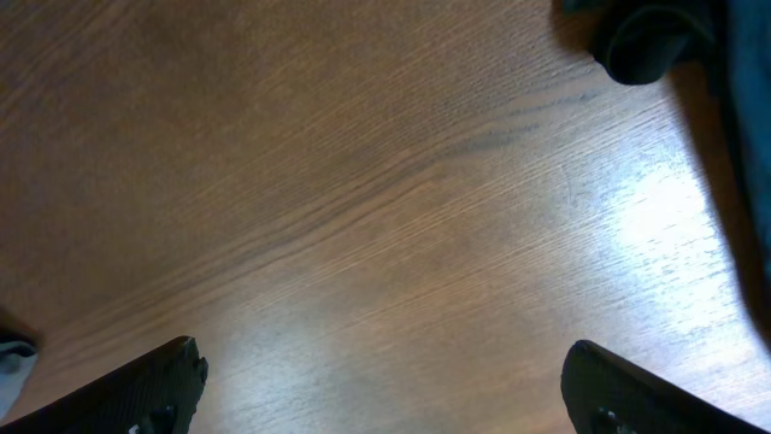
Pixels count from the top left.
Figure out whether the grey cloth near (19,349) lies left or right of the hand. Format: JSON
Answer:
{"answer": "left"}
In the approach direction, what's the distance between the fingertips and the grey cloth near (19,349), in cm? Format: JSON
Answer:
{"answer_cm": 18.1}
